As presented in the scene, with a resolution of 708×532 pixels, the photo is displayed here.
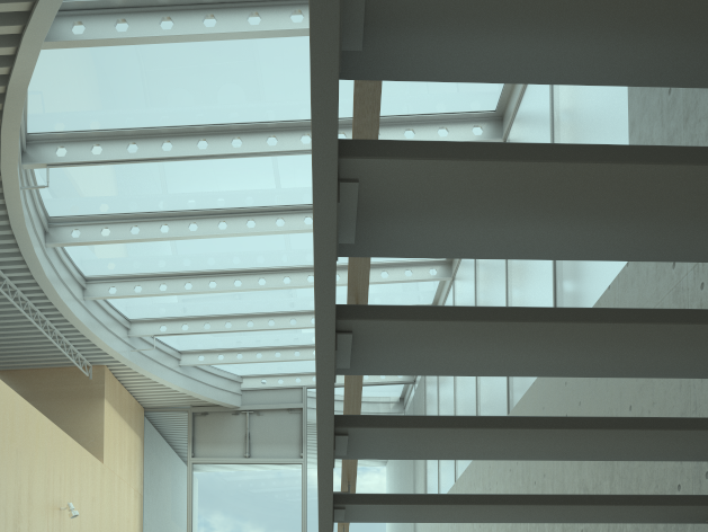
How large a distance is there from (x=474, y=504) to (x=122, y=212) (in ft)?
25.9

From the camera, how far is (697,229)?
7.72 ft

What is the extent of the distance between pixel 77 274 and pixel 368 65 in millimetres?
10325

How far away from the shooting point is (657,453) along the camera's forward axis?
126 inches

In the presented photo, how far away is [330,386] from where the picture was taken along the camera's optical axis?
257 cm

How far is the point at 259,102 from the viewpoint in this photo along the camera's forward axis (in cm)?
874

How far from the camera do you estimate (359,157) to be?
81.1 inches

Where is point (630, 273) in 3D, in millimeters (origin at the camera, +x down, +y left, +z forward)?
(39, -1396, 5052)

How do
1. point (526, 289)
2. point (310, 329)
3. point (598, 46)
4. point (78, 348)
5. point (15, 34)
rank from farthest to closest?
point (310, 329), point (78, 348), point (526, 289), point (15, 34), point (598, 46)

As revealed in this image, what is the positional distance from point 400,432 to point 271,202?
7.79 meters

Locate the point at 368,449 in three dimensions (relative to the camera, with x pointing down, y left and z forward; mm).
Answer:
(575, -47, 3123)

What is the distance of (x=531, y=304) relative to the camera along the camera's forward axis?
7.59m

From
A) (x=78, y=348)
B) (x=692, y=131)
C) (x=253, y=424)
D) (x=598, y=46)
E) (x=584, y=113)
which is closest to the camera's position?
(x=598, y=46)

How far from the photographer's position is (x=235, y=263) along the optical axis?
474 inches

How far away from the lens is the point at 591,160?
6.80 feet

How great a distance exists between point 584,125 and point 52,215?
6.07m

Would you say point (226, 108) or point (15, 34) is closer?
point (15, 34)

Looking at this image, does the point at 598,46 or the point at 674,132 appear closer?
the point at 598,46

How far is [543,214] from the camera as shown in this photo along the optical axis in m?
2.28

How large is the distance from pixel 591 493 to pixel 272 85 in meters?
4.54

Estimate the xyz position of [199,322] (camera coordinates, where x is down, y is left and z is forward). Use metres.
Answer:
(0.78, 2.15, 13.85)

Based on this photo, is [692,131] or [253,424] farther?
[253,424]

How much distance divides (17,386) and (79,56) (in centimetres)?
723
